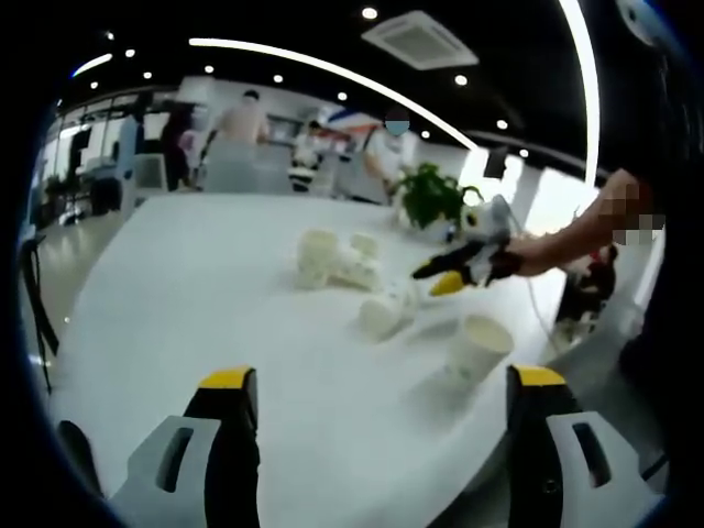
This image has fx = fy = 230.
For the edge cup at (475, 349) versus the potted plant at (432, 197), the deeper object is the potted plant.
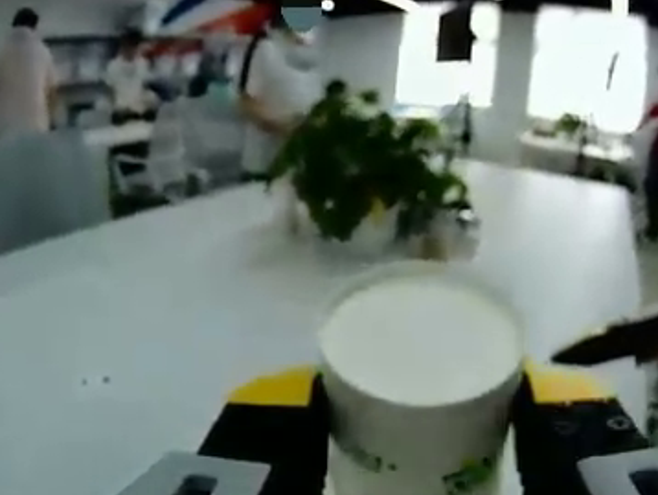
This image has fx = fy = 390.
For the surface at (221, 142) versus the white paper cup at (421, 398), the deeper object is the surface at (221, 142).
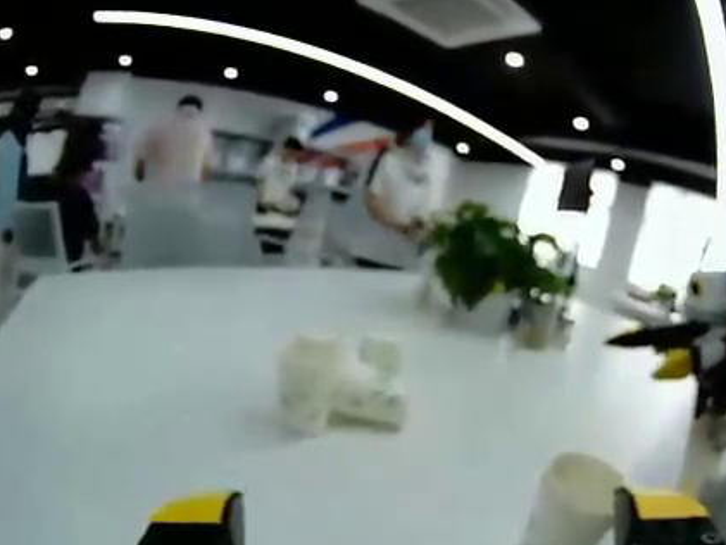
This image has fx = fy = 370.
For the single white paper cup at (569, 514) versus the potted plant at (492, 266), the deeper object is the potted plant.
